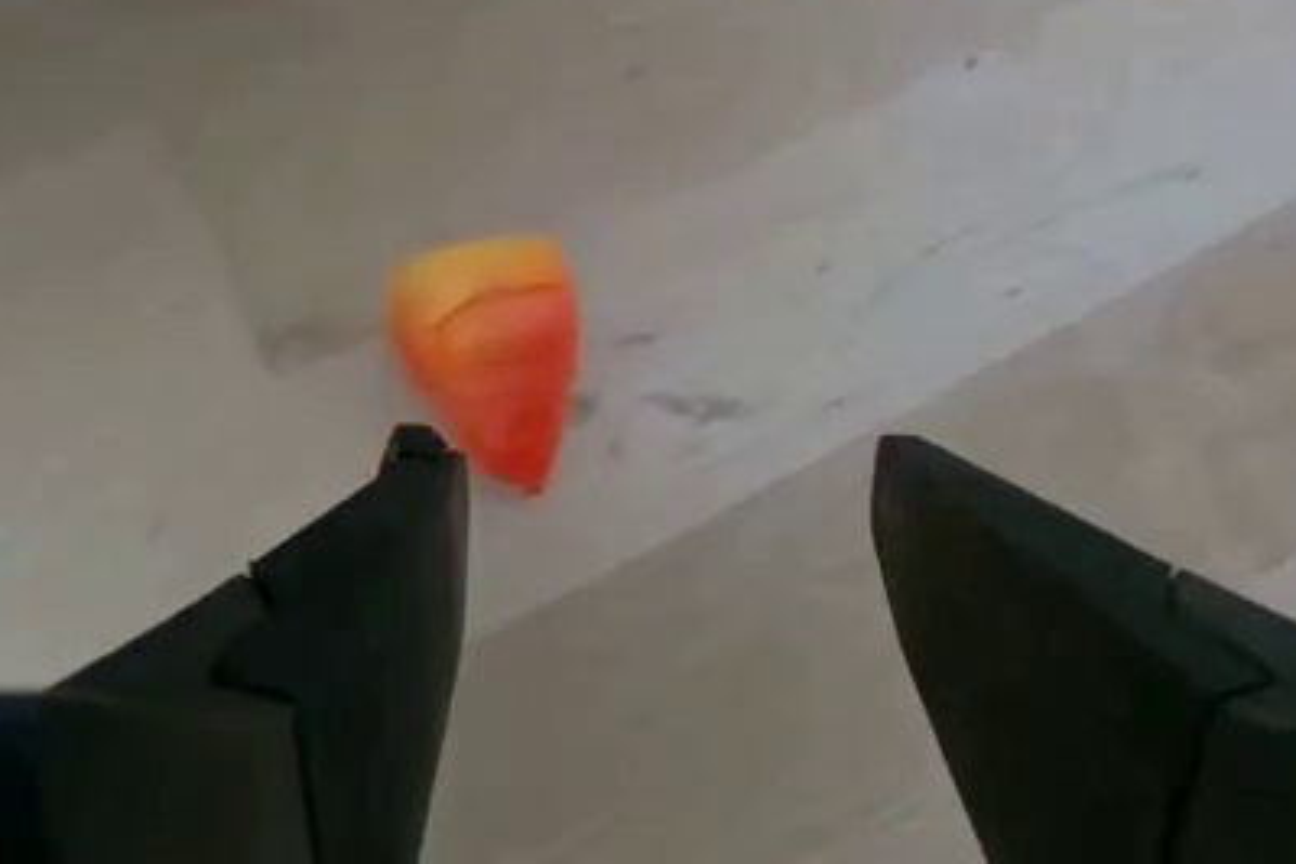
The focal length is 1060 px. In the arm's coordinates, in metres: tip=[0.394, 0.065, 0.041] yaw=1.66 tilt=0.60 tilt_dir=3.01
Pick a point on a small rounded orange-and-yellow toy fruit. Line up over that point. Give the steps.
Small rounded orange-and-yellow toy fruit: pixel (485, 329)
Spot straight below the gripper: (592, 495)
Offset right in the picture: about -0.017 m
Offset up in the picture: about 0.021 m
Picture right, in the arm's axes = (cos(yaw), sin(yaw)) = (cos(1.66), sin(1.66)) = (-0.089, 0.996)
Picture up, in the arm's axes = (-sin(yaw), cos(yaw)) = (-0.996, -0.089)
Move = offset right * picture right + offset up * picture up = -0.017 * (-0.089, 0.996) + 0.021 * (-0.996, -0.089) = (-0.019, -0.019) m
New position = tip + move = (0.394, 0.065) + (-0.019, -0.019) = (0.375, 0.046) m
Length of the move = sqrt((-0.019)^2 + (-0.019)^2) = 0.027 m
Lined up before the move (within 0.02 m)? 0.027 >= 0.02, so no
